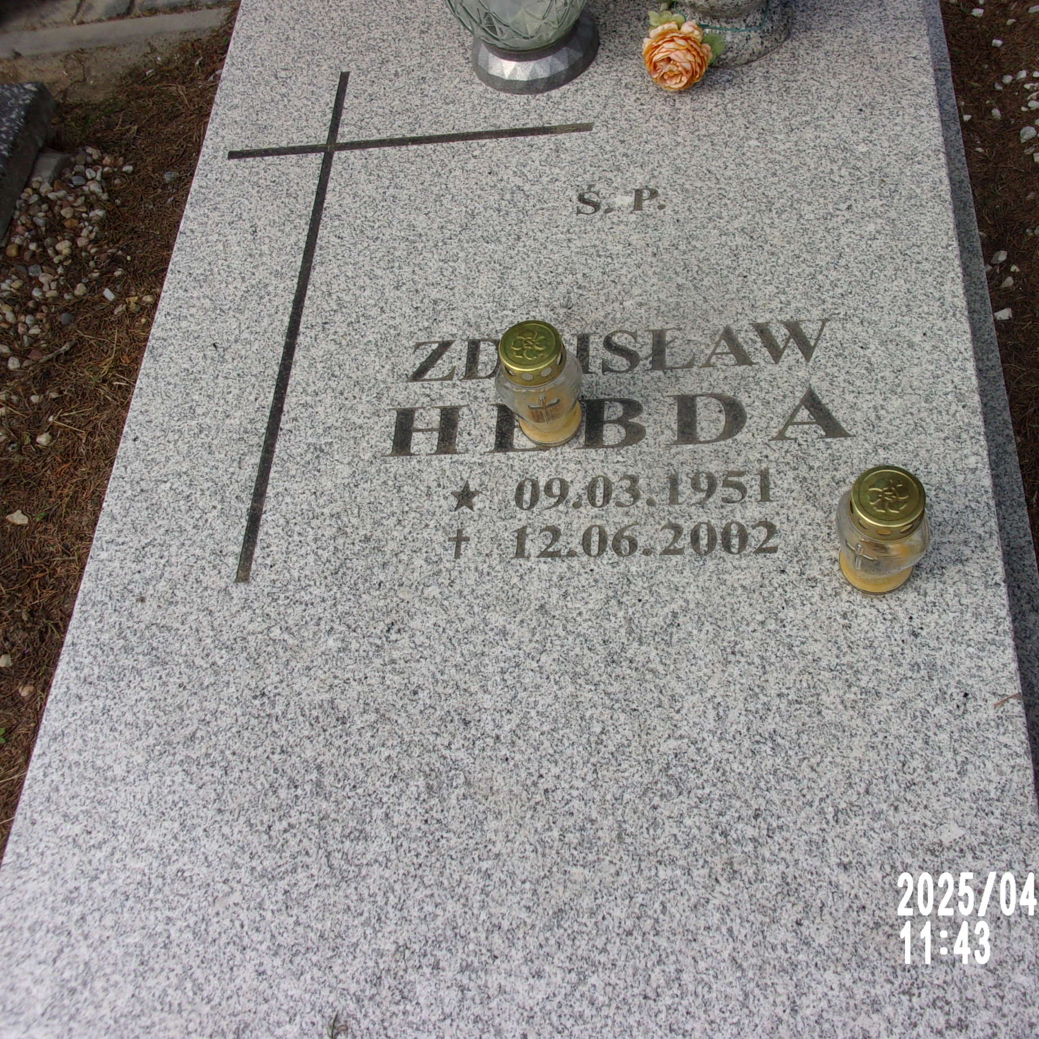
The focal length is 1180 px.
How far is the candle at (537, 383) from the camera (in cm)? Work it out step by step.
Endpoints: (537, 320), (538, 444)
Physical size ≈ 11.5 cm
Size in the image = √((538 - 537)² + (444 - 320)²) = 124 px
Depth = focal length · physical size / size in the image = 1180 · 11.5 / 124 = 109.4 cm
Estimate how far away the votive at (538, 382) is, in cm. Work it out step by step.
Endpoints: (538, 320), (538, 444)
Physical size ≈ 11.5 cm
Size in the image = 444 - 320 = 124 px
Depth = focal length · physical size / size in the image = 1180 · 11.5 / 124 = 109.4 cm
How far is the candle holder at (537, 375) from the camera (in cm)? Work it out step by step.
Endpoints: (537, 320), (537, 443)
Physical size ≈ 11.5 cm
Size in the image = 443 - 320 = 123 px
Depth = focal length · physical size / size in the image = 1180 · 11.5 / 123 = 110.3 cm
